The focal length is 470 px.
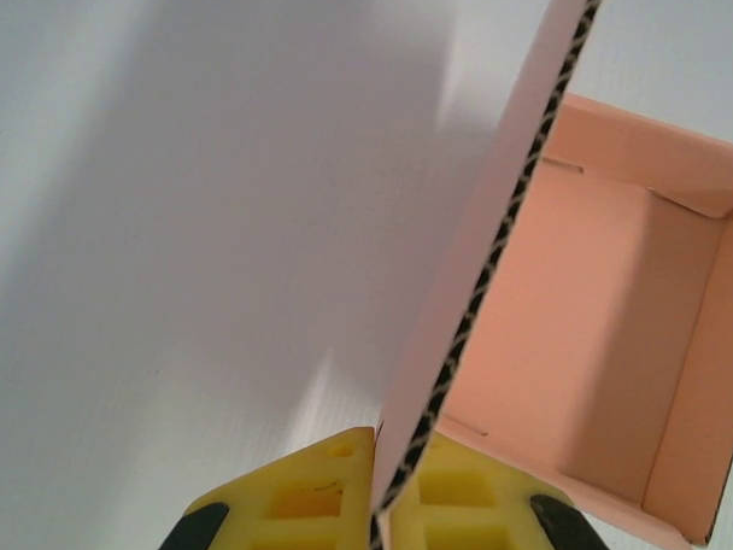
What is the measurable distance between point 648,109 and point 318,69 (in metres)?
0.177

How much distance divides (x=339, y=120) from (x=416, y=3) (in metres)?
0.077

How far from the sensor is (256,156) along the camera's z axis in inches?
8.45

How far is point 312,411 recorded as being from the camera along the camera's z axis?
0.202 meters

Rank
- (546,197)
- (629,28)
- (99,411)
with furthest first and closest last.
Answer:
(629,28) → (546,197) → (99,411)

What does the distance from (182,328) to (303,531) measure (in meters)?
0.155

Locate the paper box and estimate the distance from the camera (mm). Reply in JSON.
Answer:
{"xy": [582, 346], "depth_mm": 206}

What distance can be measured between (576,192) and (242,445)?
188mm

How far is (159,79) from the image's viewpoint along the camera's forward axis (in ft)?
0.696

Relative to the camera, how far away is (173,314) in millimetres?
199

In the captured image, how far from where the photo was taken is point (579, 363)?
20.5cm

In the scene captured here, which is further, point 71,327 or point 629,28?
point 629,28

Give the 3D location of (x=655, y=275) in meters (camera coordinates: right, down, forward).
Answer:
(0.130, 0.000, 0.213)

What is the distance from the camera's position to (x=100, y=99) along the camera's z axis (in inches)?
8.14

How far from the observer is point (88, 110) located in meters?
0.205

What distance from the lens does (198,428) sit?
19.4 cm

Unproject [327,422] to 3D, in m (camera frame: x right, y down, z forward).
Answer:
(-0.017, 0.063, 0.203)
